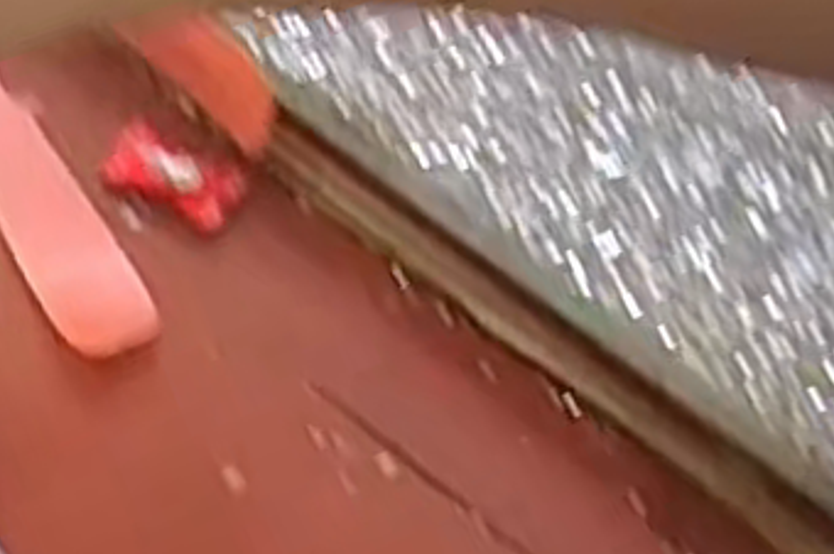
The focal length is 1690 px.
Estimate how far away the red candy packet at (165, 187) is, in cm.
62.5
